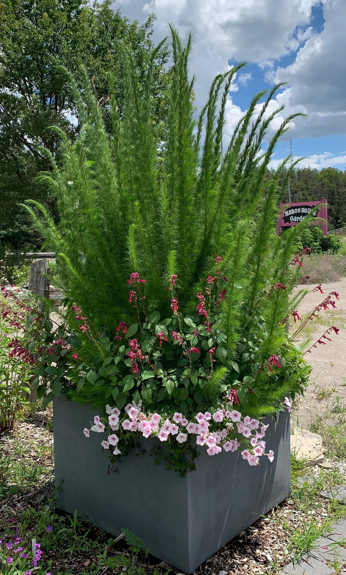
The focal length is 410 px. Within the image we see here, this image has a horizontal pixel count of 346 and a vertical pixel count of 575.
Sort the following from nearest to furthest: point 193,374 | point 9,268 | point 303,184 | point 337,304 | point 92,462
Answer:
1. point 193,374
2. point 92,462
3. point 337,304
4. point 9,268
5. point 303,184

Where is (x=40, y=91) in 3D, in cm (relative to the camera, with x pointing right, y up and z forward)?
(-498, 734, 1520)

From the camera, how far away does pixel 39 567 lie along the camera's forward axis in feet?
5.49

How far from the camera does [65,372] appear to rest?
2.20m

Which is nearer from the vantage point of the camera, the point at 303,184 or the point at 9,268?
the point at 9,268

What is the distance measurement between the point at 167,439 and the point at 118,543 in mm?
728

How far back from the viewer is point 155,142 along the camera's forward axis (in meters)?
2.11

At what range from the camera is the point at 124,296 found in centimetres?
201

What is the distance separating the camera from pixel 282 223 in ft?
56.0

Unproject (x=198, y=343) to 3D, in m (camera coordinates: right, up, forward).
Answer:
(0.11, -0.25, 1.82)

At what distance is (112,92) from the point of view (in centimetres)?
200

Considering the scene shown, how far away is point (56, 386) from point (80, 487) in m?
0.58

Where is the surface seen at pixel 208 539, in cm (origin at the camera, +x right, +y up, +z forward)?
(16, -113, 183)

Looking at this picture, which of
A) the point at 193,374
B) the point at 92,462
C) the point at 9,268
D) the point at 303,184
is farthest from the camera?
the point at 303,184

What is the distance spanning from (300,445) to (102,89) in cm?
1408

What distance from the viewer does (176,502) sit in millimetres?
1723

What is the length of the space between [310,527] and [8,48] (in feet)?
54.6

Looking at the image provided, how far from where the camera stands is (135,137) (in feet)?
6.50

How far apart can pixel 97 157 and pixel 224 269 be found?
2.84 feet

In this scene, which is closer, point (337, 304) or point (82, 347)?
point (82, 347)

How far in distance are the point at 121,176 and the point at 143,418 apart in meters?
1.12

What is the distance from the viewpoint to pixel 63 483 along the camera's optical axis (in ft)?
7.47

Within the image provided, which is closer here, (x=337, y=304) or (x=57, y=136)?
(x=337, y=304)
